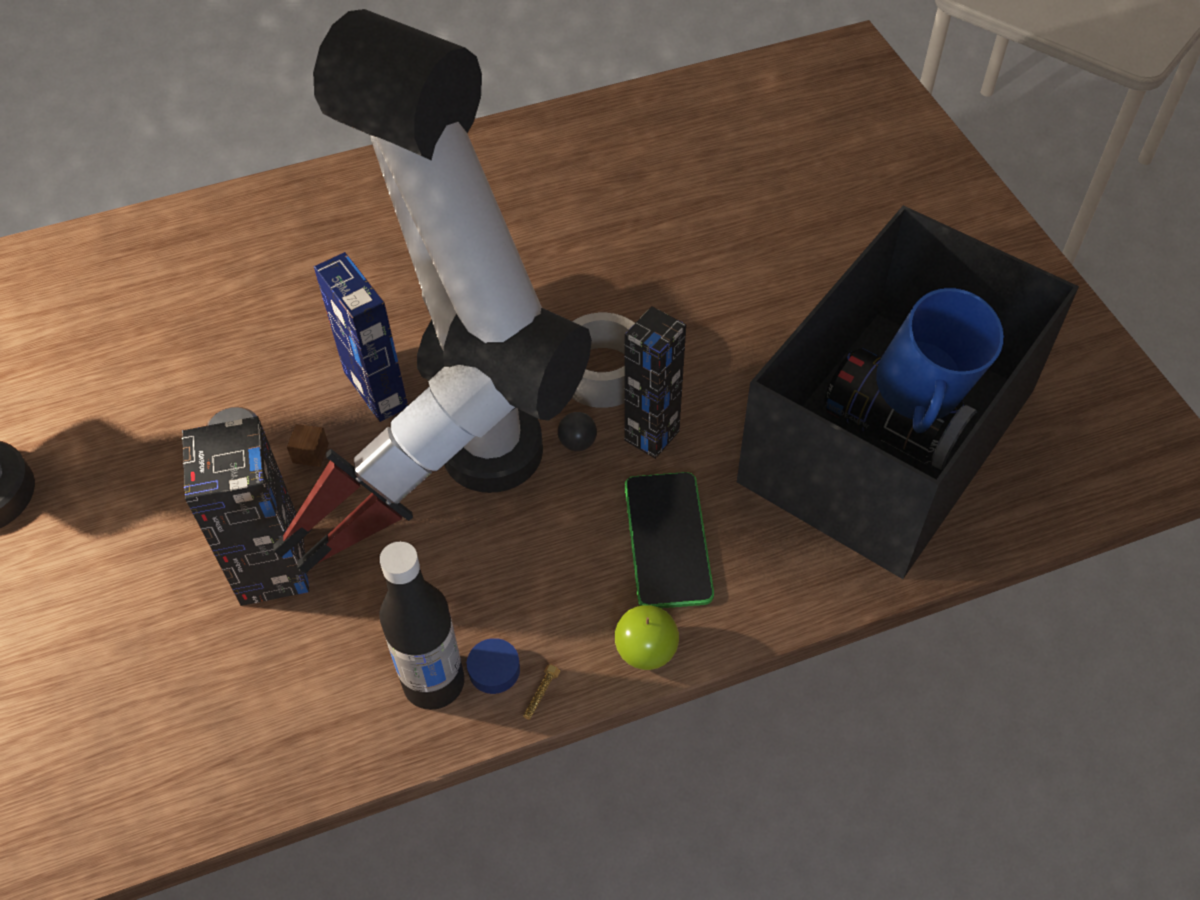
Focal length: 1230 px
Prompt: How much more remote from the camera is point [696, 269] than the bottle seen at [419, 631]?
Response: 0.45 m.

Prompt: how far away is point [966, 677] from the camera in this shot
Response: 1.98 m.

Prompt: How far does point [29, 146] lie from the point of view of this shot?
Response: 2.76 m.

